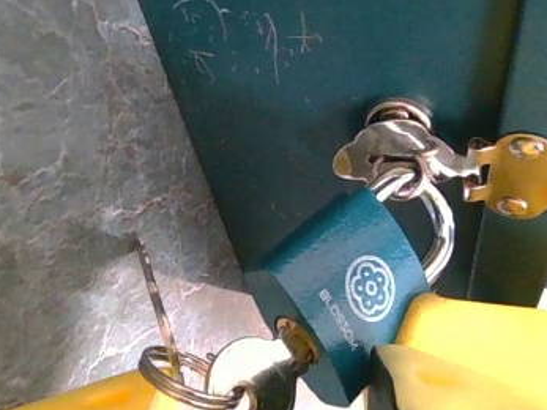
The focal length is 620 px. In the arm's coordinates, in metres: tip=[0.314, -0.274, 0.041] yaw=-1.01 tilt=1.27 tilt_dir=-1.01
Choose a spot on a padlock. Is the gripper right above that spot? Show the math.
Padlock: pixel (341, 300)
Spot straight below the gripper: (269, 380)
Gap right in the image ≈ 0.008 m
Gap up in the image ≈ 0.011 m
Image right, in the arm's axes = (cos(yaw), sin(yaw)) = (cos(-1.01), sin(-1.01)) = (0.532, -0.847)
Image up, in the arm's axes = (-sin(yaw), cos(yaw)) = (0.847, 0.532)
Move = gap right × image right + gap up × image up = 0.008 × (0.532, -0.847) + 0.011 × (0.847, 0.532) = (0.014, -0.001) m
Target = tip + move = (0.314, -0.274) + (0.014, -0.001) = (0.328, -0.275) m
Distance to move = √(0.014² + (-0.001)²) = 0.014 m
Lined up (within 0.02 m)? 0.014 < 0.02, so yes
